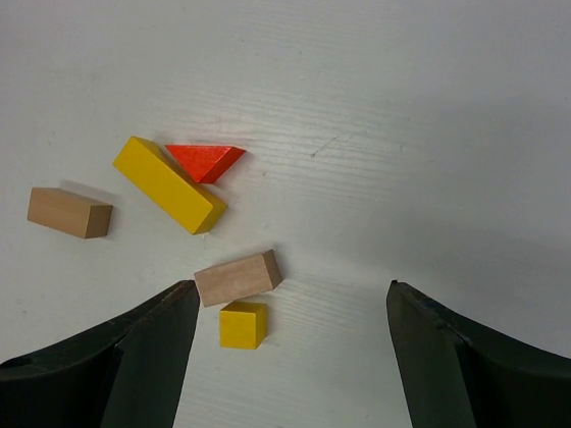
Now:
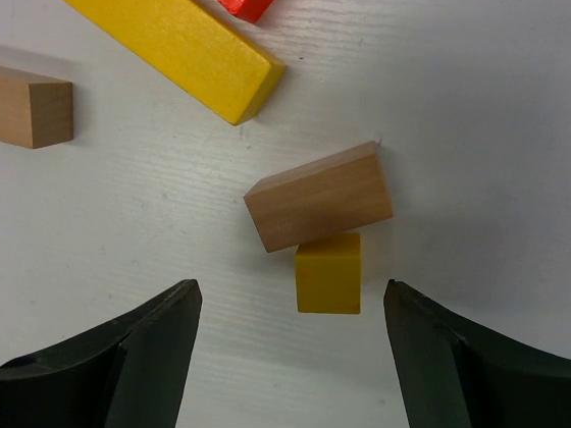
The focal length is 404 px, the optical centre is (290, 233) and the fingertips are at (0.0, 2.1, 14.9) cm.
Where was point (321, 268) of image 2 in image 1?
[234, 318]
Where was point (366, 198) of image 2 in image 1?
[260, 277]
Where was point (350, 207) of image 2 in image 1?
[251, 282]
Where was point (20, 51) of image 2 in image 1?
[88, 186]
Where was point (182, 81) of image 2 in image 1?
[168, 210]
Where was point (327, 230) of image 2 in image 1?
[240, 295]
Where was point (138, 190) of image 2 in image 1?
[138, 268]
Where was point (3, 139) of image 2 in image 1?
[69, 232]
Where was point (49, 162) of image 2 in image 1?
[90, 248]
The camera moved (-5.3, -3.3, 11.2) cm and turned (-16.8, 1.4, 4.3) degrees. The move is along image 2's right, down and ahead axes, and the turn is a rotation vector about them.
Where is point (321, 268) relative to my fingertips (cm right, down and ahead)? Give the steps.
Same point in image 1: (234, 318)
Lens distortion: small
With the camera's turn undone = (234, 318) rotated by (16.8, -1.4, -4.3) degrees = (227, 203)
Shift in x = 227 - 321 = -94 px
Pixels from centre = 227 - 290 = -63 px
Depth = (focal length * move right - pixels from centre * move ahead) / shift = (404 * (-5.3) - (-63) * 11.2) / (-94) = (-2141.2 - (-705.6)) / (-94) = -1435.6 / (-94) = 15.3 cm
Right of the camera = (x - centre x) * depth / focal length = (321 - 290) * 15.3 / 404 = 1.2 cm
Down from the camera = (y - centre y) * depth / focal length = (268 - 233) * 15.3 / 404 = 1.3 cm
From the fingertips = (right, down, depth) - fingertips = (1.2, 1.3, 15.3) - (0.0, 2.1, 14.9) = (1.2, -0.8, 0.4) cm
Is that point where the fingertips would close? maybe
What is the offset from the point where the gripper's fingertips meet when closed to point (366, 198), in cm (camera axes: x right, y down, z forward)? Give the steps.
Same point in image 1: (260, 277)
Lens distortion: small
With the camera's turn undone = (260, 277) rotated by (16.8, -1.4, -4.3) degrees = (249, 160)
Shift in x = 249 - 366 = -117 px
Pixels from centre = 249 - 290 = -41 px
Depth = (focal length * move right - pixels from centre * move ahead) / shift = (404 * (-5.3) - (-41) * 11.2) / (-117) = (-2141.2 - (-459.2)) / (-117) = -1682 / (-117) = 14.4 cm
Right of the camera = (x - centre x) * depth / focal length = (366 - 290) * 14.4 / 404 = 2.7 cm
Down from the camera = (y - centre y) * depth / focal length = (198 - 233) * 14.4 / 404 = -1.2 cm
From the fingertips = (right, down, depth) - fingertips = (2.7, -1.2, 14.4) - (0.0, 2.1, 14.9) = (2.7, -3.3, -0.5) cm
Is that point where the fingertips would close? no
